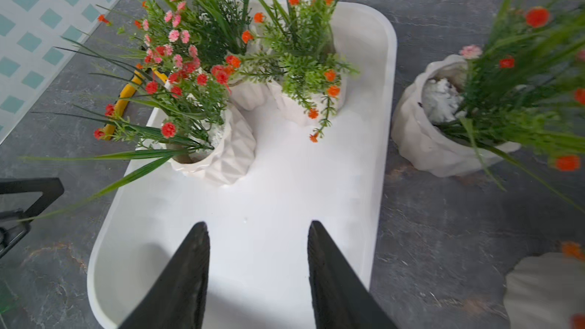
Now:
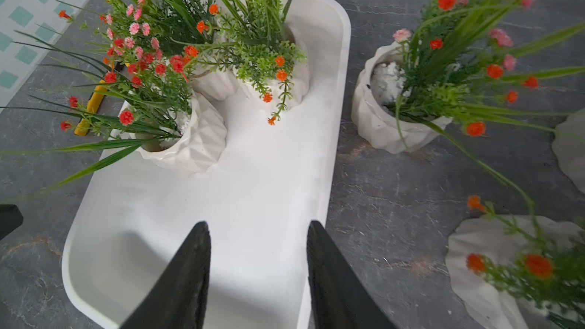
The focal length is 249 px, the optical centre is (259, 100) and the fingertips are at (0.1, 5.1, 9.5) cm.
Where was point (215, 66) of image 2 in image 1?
[252, 76]
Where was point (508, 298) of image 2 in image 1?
out of view
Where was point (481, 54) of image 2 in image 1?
[561, 76]
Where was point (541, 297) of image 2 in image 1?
out of view
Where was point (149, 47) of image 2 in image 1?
[187, 55]
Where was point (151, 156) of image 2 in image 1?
[183, 168]
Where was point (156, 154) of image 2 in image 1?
[188, 166]
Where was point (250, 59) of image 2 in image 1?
[293, 71]
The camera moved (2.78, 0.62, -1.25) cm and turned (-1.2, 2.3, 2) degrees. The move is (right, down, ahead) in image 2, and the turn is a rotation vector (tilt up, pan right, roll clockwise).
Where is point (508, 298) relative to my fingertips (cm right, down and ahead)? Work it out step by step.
Match in image 1: out of view, so can't triangulate
Depth ≈ 16.2 cm
Right of the camera ≈ 16.2 cm
Down from the camera ≈ 12.0 cm
From the fingertips = (right, down, depth) - fingertips = (16.2, 12.0, 16.2) - (0.1, 5.1, 9.5) = (16.1, 6.9, 6.7) cm
If I closed now, would that point be between the fingertips? no
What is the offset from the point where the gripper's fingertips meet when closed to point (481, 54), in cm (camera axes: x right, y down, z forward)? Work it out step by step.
Match in image 1: (561, 76)
Lens distortion: small
Without the rotation = (561, 76) rotated by (1.2, -2.3, -2) degrees = (537, 62)
Parallax in x = 537 - 481 = 56 px
Pixels from centre = 537 - 259 = 278 px
Depth = (focal length * move right - pixels from centre * move ahead) / parallax = (249 * 2.78 - 278 * (-1.25)) / 56 = (692.22 - (-347.5)) / 56 = 1039.72 / 56 = 18.6 cm
Right of the camera ≈ 16.5 cm
Down from the camera ≈ -3.2 cm
From the fingertips = (right, down, depth) - fingertips = (16.5, -3.2, 18.6) - (0.1, 5.1, 9.5) = (16.4, -8.3, 9.1) cm
If I closed now, would that point be between the fingertips? no
